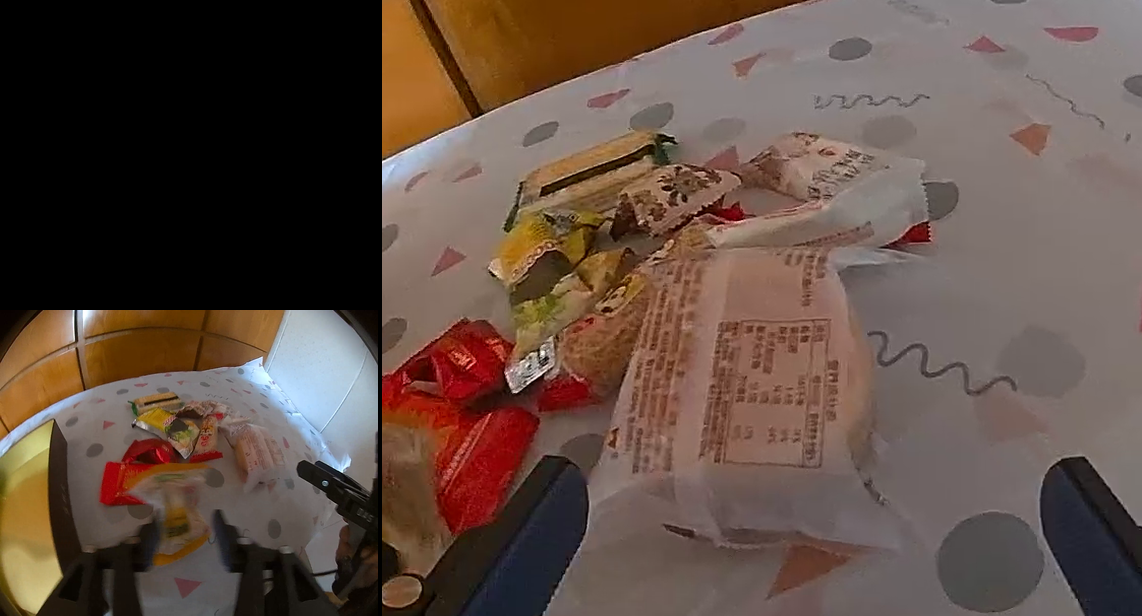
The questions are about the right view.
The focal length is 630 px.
Could you check if the large white bread packet at column 755, row 379 is closer to the camera than 8 cm?
1. Yes
2. No
2.
Depth order question: does the spot at column 586, row 590 come after the spot at column 594, row 185 going away from the camera?
1. Yes
2. No
2.
Would you say the spot at column 962, row 513 sits under 37 cm away from the camera?
1. No
2. Yes
2.
Please compute the straight-line distance between the large white bread packet at column 755, row 379 and the spot at column 698, row 354. Round it.
2 cm
Which one is closer to the lens, the spot at column 441, row 491 or the spot at column 815, row 98, in this image?
1. the spot at column 815, row 98
2. the spot at column 441, row 491
2.
Which one is more in the foreground, the spot at column 698, row 354 or the spot at column 636, row 163?
1. the spot at column 698, row 354
2. the spot at column 636, row 163
1.
